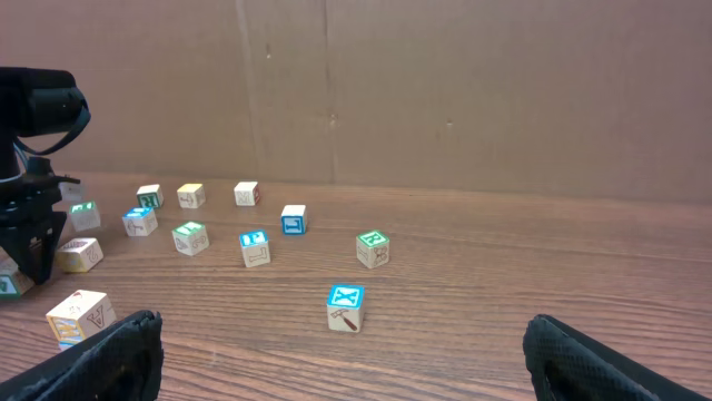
> Does a band rising from the image's bottom edge touch the blue X-faced cube near x=295, y=211 before it touches the cream cube near x=82, y=315?
no
> If a waterline drawn on the image rose steadily from its bottom edge, which of the blue X-faced cube near x=295, y=211 or the cream cube near x=82, y=315 would it reach last?
the blue X-faced cube
> If a card slides sideways across the lens and the cream cube near x=82, y=315 is still visible after the blue X-faced cube near x=295, y=211 is hidden, which side did the card come from, left or right?
right
> In a re-render with exponential distance fog, which would show stronger contrast, the blue X-faced cube near x=295, y=211 or the cream cube near x=82, y=315?
the cream cube
> If a printed copy of the photo were rotated by 180 degrees once, where would the cream cube near x=82, y=315 be, right or left?
right
